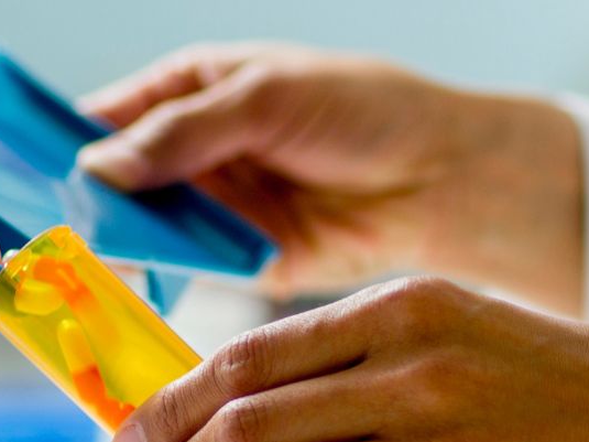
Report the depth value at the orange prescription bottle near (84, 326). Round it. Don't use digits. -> fifteen inches
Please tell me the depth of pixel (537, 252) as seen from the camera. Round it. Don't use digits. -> twenty-five inches
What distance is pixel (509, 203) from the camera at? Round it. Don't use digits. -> twenty-five inches
